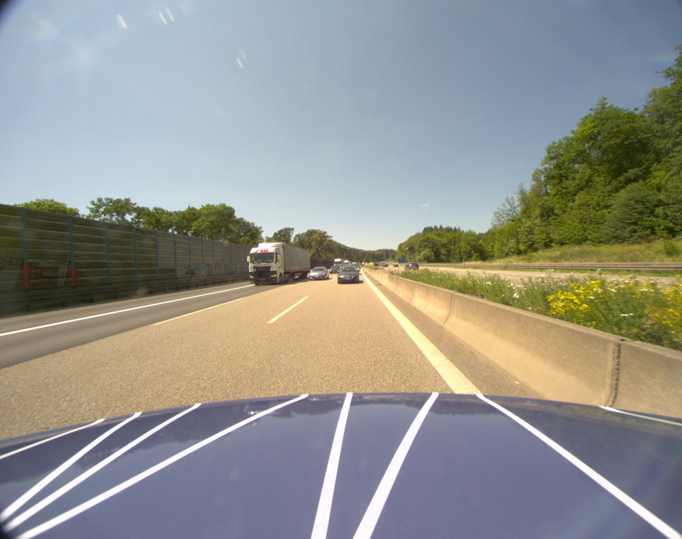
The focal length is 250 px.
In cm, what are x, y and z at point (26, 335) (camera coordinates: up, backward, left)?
(-195, -789, 932)

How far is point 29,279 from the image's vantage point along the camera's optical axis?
502 inches

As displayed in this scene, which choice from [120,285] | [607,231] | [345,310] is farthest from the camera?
[607,231]

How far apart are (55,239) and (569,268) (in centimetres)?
3842

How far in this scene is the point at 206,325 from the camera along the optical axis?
7807 millimetres

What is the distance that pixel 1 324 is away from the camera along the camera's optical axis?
31.6 ft

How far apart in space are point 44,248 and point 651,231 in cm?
4562

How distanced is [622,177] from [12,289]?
50.8 m

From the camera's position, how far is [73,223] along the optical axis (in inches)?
584

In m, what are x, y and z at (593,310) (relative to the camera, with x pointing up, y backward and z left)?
(-0.50, -2.96, -3.07)

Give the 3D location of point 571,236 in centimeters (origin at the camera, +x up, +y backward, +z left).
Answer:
(406, -3036, -2866)

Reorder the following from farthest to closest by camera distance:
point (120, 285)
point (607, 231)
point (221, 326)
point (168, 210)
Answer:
1. point (168, 210)
2. point (607, 231)
3. point (120, 285)
4. point (221, 326)

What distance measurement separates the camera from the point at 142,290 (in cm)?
1741

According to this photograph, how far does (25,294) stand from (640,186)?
4677 cm

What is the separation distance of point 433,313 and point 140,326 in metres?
8.74

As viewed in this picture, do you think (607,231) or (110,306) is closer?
(110,306)

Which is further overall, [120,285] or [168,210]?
[168,210]

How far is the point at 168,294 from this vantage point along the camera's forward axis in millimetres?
18914

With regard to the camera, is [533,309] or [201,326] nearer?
[533,309]

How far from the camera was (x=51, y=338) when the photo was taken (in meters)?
7.21

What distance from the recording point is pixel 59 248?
14.1 m

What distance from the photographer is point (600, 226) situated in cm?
2820

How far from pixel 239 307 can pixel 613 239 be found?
119ft
